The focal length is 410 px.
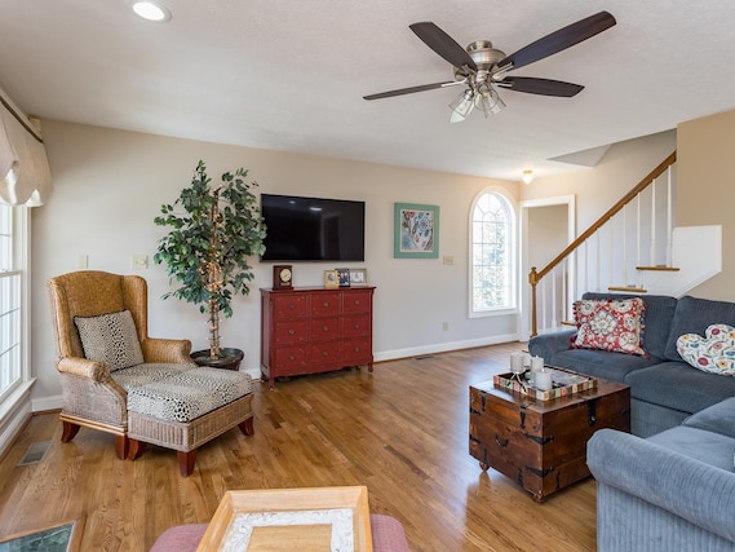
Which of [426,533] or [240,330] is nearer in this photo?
[426,533]

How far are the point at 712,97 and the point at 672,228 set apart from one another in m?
1.57

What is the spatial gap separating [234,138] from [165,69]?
1.43m

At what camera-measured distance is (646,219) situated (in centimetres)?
464

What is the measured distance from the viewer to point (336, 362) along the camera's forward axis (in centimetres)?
430

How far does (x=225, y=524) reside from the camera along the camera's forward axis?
1.25 metres

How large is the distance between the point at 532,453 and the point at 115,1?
287cm

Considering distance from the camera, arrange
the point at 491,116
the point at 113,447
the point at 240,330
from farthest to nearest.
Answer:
1. the point at 240,330
2. the point at 491,116
3. the point at 113,447

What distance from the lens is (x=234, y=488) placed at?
225cm

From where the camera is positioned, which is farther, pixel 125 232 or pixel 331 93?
pixel 125 232

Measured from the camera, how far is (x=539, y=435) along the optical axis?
205cm

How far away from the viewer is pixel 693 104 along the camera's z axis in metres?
3.02

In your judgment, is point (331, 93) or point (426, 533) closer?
point (426, 533)

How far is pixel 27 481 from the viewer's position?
2285 millimetres

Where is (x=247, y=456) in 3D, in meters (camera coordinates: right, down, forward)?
(-0.76, 1.15, 2.60)

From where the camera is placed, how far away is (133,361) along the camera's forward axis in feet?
9.82

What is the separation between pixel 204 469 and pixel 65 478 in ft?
2.51

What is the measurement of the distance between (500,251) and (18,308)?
554 cm

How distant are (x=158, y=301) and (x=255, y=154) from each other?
67.9 inches

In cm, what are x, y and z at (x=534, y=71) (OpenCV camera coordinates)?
(102, -126, 254)

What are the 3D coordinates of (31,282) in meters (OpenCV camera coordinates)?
(-2.71, 0.05, 3.28)

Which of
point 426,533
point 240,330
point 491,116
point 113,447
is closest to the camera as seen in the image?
point 426,533

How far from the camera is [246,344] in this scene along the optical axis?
419cm
